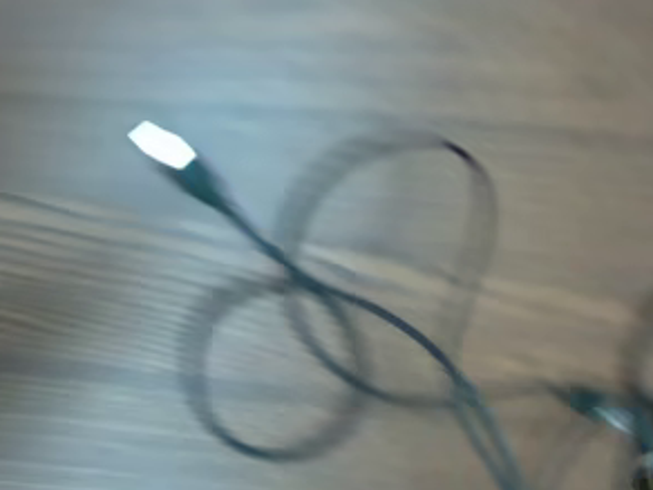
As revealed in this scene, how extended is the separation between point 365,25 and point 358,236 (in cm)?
10.5

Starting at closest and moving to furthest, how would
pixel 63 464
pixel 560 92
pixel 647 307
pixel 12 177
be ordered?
pixel 12 177 → pixel 63 464 → pixel 560 92 → pixel 647 307

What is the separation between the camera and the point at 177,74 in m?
0.332

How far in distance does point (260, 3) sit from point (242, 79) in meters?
0.037

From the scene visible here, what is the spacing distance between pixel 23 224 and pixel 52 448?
0.343 feet

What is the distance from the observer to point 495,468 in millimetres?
421

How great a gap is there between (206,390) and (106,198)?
105mm

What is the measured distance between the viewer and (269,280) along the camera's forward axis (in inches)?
14.13

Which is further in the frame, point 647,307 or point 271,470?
point 647,307

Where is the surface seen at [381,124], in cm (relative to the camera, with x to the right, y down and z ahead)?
(2.7, -6.1, 37.1)

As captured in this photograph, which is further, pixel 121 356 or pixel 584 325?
pixel 584 325

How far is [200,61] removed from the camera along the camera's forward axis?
335 mm

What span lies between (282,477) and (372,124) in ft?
0.611

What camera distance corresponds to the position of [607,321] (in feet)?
1.438

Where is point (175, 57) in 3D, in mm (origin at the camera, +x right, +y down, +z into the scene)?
(-70, -87, 330)

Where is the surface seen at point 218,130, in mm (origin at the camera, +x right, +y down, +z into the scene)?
(-52, -54, 341)

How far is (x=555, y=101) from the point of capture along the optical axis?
1.340 feet

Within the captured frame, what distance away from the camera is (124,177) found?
328 millimetres

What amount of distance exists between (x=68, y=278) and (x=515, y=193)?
23.9cm

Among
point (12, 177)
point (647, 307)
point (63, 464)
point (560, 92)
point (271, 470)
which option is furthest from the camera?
point (647, 307)

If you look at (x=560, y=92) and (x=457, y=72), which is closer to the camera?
(x=457, y=72)

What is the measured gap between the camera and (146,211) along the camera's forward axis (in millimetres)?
333

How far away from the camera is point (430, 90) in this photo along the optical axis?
1.245ft
